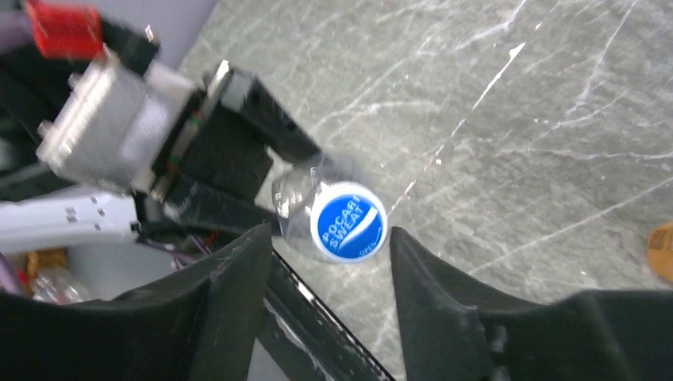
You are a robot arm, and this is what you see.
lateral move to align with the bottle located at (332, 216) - 2 mm to the right
